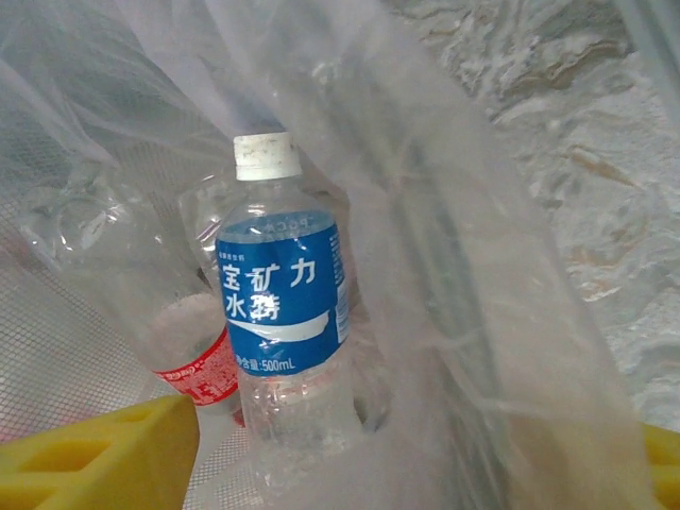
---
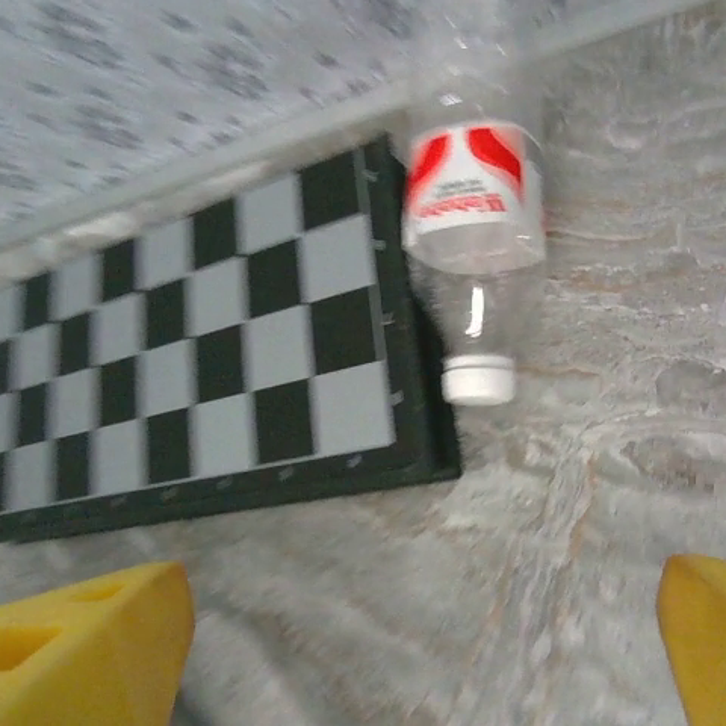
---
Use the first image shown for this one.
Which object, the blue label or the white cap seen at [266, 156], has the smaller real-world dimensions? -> The white cap.
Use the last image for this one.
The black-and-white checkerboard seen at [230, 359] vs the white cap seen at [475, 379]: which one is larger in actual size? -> The black-and-white checkerboard.
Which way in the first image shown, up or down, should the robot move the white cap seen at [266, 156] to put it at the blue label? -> Down.
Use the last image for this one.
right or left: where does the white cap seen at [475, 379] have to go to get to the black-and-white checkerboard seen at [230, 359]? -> Left.
